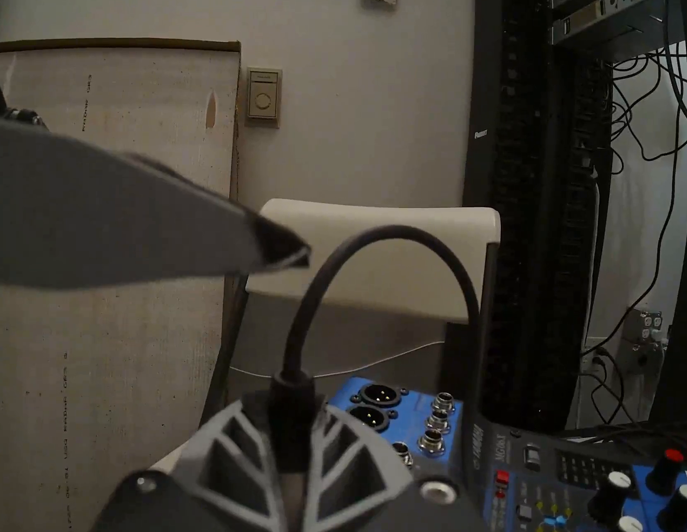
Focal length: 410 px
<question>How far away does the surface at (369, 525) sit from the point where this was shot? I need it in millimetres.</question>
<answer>Approx. 65 millimetres</answer>
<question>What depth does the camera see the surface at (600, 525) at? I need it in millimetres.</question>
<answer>Approx. 144 millimetres</answer>
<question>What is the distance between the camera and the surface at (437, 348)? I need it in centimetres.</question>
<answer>Approx. 117.0 centimetres</answer>
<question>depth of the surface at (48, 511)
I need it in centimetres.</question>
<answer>Approx. 72.5 centimetres</answer>
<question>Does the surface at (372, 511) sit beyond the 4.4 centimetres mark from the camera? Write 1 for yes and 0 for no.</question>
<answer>1</answer>
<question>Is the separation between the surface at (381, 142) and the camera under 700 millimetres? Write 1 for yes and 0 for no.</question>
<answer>0</answer>
